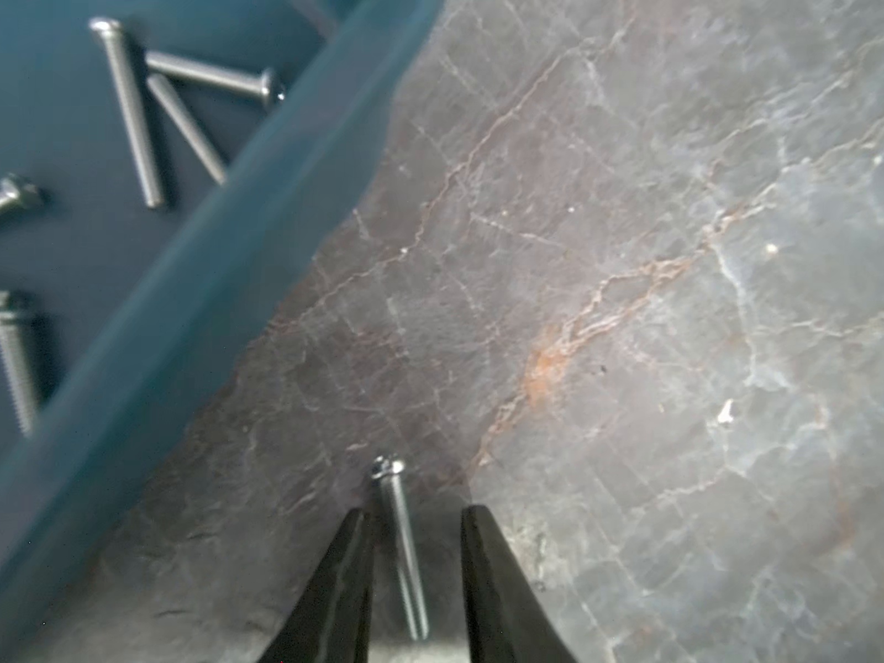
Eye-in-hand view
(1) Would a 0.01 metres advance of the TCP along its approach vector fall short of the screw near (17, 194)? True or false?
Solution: True.
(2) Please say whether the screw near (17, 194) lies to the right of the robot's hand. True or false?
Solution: False.
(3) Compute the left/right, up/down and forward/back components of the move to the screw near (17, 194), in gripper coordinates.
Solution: Left: 0.091 metres, then up: 0.074 metres, then forward: 0.027 metres.
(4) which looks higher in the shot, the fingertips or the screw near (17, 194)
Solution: The screw near (17, 194).
